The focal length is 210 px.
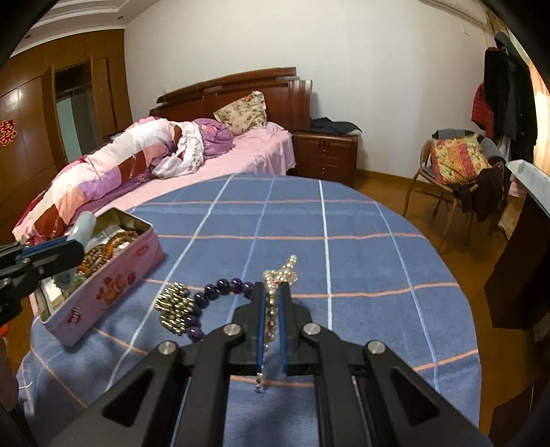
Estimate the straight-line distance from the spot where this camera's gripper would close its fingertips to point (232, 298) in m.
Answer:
0.088

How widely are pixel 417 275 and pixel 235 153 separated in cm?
119.5

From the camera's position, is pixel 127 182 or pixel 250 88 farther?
pixel 250 88

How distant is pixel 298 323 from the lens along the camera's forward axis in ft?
0.278

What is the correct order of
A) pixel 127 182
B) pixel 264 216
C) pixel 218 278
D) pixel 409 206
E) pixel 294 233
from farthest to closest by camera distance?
pixel 409 206
pixel 127 182
pixel 264 216
pixel 294 233
pixel 218 278

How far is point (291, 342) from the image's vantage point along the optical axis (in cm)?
7.4

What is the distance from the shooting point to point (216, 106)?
1747 mm

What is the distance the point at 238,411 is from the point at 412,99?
2186 mm

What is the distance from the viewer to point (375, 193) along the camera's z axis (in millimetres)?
1618

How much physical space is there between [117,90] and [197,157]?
2669 millimetres

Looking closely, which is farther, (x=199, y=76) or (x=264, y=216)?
(x=199, y=76)

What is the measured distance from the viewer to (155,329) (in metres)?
0.174

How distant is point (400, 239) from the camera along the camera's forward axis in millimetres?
238

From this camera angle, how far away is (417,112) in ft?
4.263

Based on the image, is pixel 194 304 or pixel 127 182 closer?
pixel 194 304

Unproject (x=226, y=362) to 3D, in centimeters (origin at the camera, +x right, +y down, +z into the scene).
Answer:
(-1.5, 4.4, 6.2)

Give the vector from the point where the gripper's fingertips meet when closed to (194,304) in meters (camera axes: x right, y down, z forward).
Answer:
(-0.072, 0.031, 0.059)

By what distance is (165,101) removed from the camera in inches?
77.61

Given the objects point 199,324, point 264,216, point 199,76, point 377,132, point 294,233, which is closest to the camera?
point 199,324

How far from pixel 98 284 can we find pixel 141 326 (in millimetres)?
69

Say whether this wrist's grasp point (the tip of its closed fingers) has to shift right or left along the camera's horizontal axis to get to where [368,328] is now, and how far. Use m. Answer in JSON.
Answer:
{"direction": "right", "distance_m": 0.088}

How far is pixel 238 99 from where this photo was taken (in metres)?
1.645

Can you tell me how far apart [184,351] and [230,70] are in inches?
94.24

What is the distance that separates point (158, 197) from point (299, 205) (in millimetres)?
299

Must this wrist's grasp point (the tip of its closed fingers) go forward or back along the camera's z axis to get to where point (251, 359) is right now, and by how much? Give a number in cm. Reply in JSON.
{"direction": "back", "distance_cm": 6.3}

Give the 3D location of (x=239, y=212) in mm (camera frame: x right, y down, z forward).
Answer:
(-45, -36, 330)

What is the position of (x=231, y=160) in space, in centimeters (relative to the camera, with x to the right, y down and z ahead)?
(-20.2, -41.0, 109.8)
